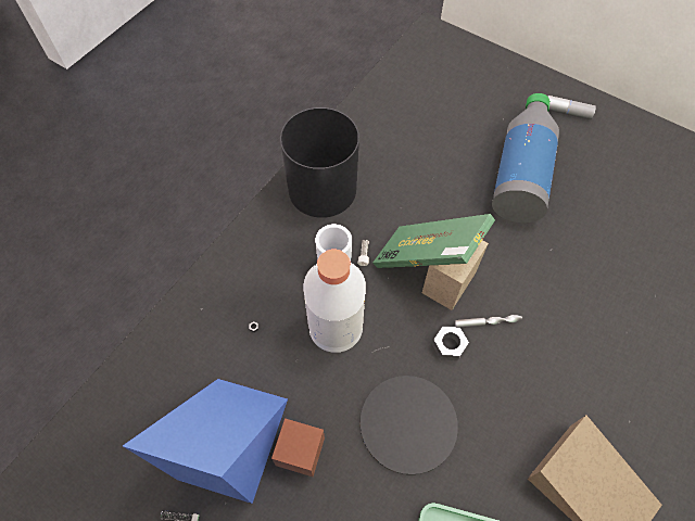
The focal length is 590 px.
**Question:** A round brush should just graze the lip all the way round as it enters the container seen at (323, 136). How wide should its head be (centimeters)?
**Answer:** 8.6

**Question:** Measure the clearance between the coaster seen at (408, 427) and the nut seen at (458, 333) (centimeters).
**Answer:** 2.9

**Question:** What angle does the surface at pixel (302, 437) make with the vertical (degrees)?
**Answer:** 90

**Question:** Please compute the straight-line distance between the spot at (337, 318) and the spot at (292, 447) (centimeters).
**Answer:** 13.0

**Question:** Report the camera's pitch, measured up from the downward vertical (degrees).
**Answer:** 29

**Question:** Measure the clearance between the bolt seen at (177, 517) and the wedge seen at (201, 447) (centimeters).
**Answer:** 2.0

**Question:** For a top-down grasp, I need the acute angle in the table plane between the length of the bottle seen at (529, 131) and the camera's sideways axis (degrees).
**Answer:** 74

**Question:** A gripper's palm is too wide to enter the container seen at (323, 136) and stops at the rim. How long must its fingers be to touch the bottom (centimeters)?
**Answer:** 9.2

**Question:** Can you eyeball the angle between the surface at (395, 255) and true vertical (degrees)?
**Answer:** 41

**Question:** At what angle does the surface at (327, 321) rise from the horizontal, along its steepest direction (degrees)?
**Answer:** 90

